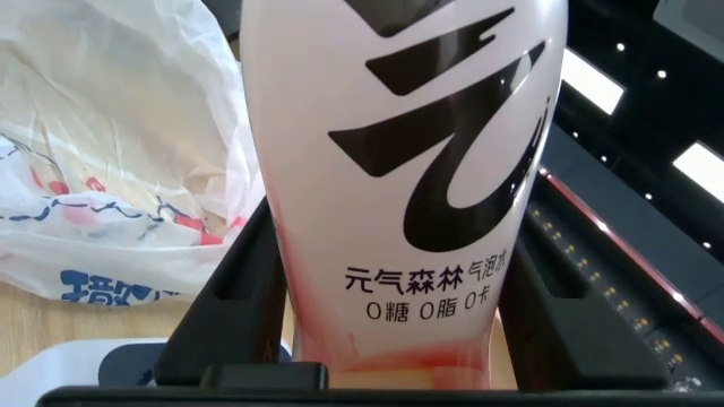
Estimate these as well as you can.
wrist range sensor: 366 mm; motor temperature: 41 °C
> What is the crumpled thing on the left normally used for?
Carrying items
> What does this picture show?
A drink bottle with a white label and bold black lettering is held between black gripper fingers, with a plastic bag on a wooden surface to the left and ceiling lights on the right.
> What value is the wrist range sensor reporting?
366 mm
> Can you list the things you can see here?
Bottle, plastic bag, black gripper fingers, wooden surface, ceiling lights
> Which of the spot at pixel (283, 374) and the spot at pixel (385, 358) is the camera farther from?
spot at pixel (385, 358)
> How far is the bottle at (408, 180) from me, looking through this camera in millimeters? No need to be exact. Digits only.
62
